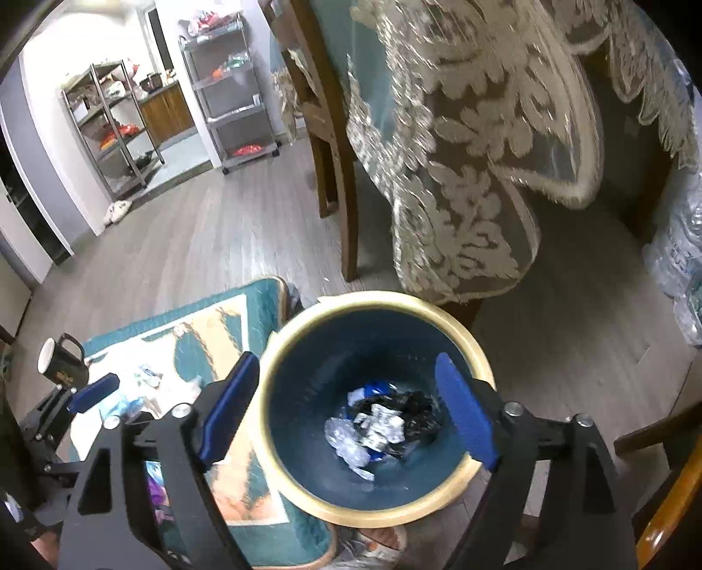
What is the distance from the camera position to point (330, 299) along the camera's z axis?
320 mm

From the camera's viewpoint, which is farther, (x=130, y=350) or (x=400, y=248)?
(x=130, y=350)

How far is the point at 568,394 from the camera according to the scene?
0.410m

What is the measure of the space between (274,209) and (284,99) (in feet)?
1.393

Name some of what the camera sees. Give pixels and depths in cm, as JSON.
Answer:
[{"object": "round teal bin", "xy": [351, 343], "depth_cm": 36.8}]

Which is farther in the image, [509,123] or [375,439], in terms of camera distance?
[375,439]

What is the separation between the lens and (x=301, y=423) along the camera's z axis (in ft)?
1.154

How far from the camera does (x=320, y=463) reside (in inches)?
13.50

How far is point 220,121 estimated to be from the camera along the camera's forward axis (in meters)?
1.087

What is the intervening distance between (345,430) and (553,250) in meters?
0.771

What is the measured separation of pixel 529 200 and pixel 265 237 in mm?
846

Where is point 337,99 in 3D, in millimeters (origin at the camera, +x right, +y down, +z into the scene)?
(-15, -289, 341)

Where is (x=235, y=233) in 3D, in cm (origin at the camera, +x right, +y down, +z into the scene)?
(-41.3, -19.9, 92.7)

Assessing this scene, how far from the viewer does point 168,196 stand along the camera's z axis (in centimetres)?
134.6

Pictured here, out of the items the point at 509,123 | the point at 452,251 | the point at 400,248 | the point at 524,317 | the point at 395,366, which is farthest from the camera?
the point at 524,317

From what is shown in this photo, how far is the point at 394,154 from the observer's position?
7.78 inches

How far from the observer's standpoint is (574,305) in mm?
534

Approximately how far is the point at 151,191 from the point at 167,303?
1376 mm
